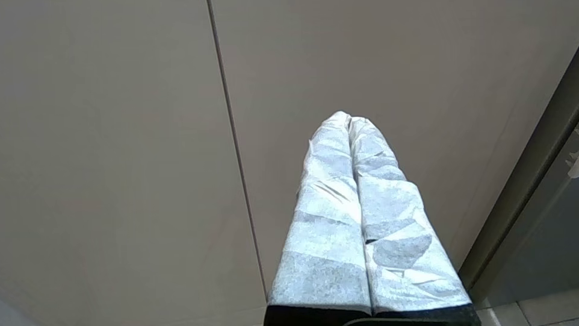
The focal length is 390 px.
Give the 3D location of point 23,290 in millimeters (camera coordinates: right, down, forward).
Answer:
(-545, 260, 840)

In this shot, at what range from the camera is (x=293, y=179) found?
68.6 cm

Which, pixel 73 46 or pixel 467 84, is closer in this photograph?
pixel 73 46

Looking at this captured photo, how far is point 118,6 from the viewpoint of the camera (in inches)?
17.58

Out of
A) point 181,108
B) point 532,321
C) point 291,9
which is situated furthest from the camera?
point 532,321

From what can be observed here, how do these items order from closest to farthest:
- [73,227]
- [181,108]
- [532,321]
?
[181,108], [73,227], [532,321]

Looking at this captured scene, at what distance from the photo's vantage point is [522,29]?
0.514m

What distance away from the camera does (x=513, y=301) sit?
1.003 m

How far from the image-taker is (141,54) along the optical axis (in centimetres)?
49.1

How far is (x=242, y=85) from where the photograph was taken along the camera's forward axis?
538mm

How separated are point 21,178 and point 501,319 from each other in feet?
3.647

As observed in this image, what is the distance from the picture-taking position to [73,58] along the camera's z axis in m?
0.487

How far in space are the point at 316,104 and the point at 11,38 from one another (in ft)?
1.246

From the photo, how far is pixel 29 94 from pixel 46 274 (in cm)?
44.8

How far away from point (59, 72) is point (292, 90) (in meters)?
0.294

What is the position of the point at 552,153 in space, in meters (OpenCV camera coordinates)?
(0.453, -0.015, 0.641)

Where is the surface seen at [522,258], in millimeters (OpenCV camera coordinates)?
(504, 208, 817)

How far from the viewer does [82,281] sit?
33.20 inches

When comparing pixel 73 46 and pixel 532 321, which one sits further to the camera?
pixel 532 321

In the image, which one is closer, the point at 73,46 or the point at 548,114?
the point at 73,46

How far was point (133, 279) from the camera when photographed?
2.818 feet

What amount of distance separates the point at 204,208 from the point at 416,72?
428 mm

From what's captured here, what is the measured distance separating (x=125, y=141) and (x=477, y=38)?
0.523 metres
